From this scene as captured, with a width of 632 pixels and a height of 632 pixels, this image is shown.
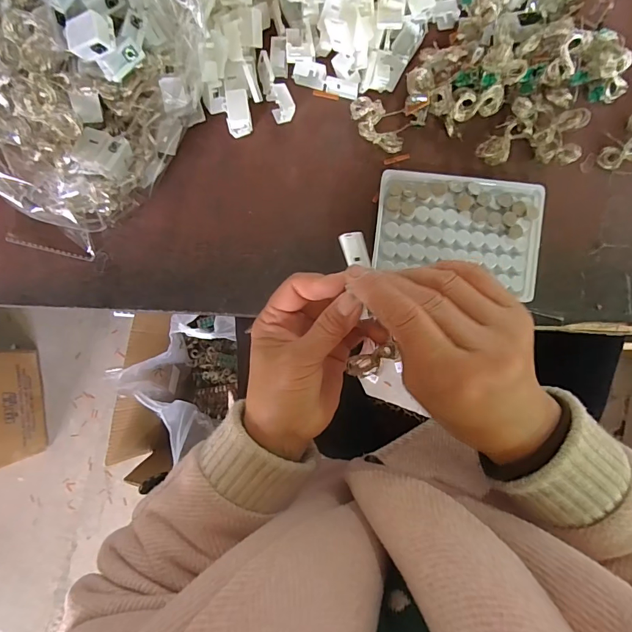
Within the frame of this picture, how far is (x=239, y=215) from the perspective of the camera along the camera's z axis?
34.6cm

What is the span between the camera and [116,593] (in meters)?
0.28

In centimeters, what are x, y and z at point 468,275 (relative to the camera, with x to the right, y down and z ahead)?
(8.7, -2.3, 23.0)

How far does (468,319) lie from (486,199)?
0.16m

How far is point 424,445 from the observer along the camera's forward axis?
392 millimetres

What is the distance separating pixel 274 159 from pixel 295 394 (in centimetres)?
20.6

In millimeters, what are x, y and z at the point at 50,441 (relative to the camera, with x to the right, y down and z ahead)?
(-696, 331, 1040)

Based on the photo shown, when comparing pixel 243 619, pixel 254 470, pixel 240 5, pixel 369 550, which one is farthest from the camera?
pixel 240 5

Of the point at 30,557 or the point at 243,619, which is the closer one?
the point at 243,619

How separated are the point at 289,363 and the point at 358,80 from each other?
24.5cm

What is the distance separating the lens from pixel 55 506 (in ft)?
3.44

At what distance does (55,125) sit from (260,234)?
0.16m

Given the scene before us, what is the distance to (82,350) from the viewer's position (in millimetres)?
1078

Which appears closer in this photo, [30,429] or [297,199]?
[297,199]

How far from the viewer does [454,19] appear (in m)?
0.35

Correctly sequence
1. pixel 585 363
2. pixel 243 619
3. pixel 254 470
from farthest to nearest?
pixel 585 363 > pixel 254 470 > pixel 243 619

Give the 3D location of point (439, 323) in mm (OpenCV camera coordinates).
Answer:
(64, 4, 208)

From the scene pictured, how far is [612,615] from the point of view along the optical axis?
0.18 metres

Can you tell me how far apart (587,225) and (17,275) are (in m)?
0.48

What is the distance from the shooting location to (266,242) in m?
0.34

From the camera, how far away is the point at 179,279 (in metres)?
0.34

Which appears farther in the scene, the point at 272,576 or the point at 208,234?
the point at 208,234

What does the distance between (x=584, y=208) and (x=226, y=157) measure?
30.2 cm
